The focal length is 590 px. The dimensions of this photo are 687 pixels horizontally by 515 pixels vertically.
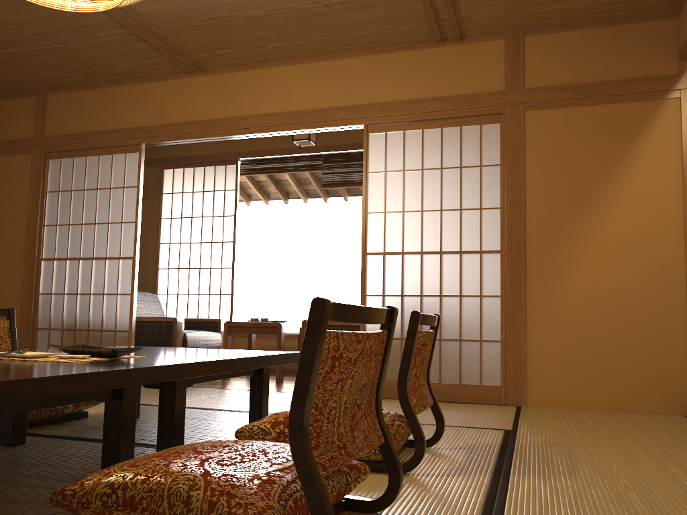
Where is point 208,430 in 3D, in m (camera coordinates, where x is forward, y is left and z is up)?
(2.72, 0.62, -0.74)

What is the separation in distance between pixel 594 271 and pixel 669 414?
94 centimetres

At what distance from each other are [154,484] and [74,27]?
3831mm

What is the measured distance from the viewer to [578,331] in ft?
12.2

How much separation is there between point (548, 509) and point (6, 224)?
5.15m

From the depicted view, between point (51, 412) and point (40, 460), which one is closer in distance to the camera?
point (40, 460)

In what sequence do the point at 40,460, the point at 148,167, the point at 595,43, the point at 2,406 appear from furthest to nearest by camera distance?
the point at 148,167 → the point at 595,43 → the point at 40,460 → the point at 2,406

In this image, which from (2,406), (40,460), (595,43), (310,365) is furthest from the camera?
(595,43)

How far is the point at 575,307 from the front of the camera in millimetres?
3749

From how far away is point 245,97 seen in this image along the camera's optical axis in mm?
4622

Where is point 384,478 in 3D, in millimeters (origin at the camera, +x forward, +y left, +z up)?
(1923, -131, -676)

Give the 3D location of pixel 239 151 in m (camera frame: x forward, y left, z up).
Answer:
(6.49, 1.13, 1.28)

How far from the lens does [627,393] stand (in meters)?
3.61

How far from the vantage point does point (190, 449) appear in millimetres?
1544

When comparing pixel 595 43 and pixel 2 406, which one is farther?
pixel 595 43

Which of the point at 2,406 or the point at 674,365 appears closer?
the point at 2,406

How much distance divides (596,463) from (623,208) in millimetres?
2039

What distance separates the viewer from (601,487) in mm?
1869

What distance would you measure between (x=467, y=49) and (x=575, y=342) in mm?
2112

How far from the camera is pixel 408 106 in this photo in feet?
13.8

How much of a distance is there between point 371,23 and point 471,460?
9.70ft

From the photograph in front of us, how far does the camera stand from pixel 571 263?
3782 mm

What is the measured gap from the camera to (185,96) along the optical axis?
4.79 m
